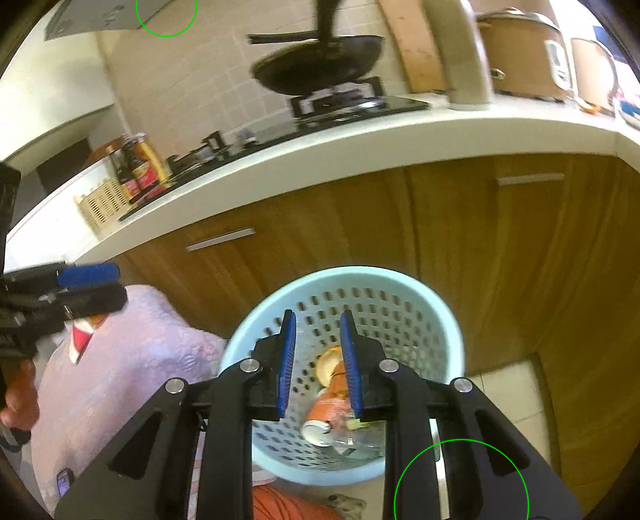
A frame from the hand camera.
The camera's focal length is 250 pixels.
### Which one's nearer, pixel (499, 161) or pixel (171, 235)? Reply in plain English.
Pixel (499, 161) is closer to the camera.

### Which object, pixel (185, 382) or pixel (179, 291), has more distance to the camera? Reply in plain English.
Pixel (179, 291) is more distant.

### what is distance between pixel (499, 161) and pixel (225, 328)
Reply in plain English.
Roughly 0.658 m in a straight line.

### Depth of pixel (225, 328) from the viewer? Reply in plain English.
Looks like 0.577 m.

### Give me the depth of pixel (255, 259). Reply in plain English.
That's 0.409 m.

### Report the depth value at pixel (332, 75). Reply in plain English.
Roughly 0.379 m from the viewpoint.

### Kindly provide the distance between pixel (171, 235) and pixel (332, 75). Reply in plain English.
They're about 0.431 m apart.

